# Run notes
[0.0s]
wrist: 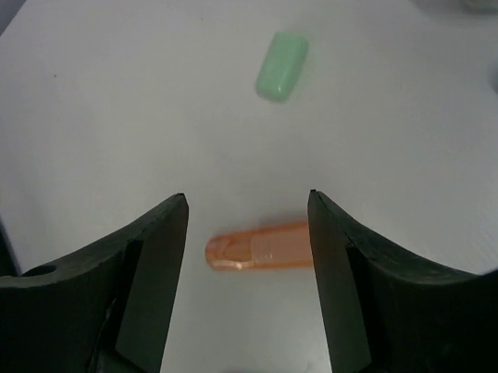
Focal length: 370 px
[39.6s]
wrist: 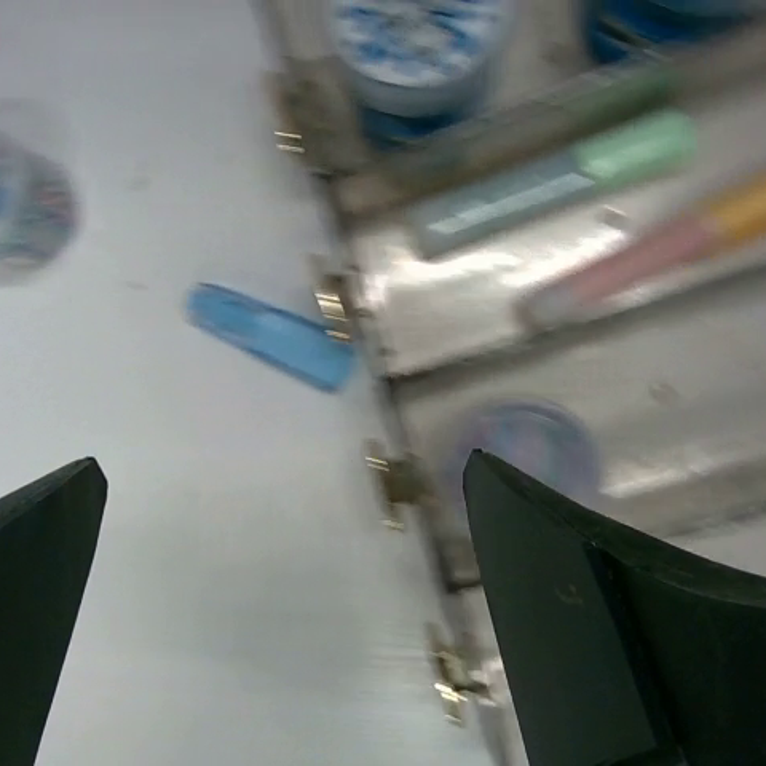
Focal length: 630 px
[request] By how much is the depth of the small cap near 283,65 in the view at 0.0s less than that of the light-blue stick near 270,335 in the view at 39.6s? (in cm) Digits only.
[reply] 4.9
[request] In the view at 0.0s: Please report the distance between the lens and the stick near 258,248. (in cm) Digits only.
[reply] 22.4
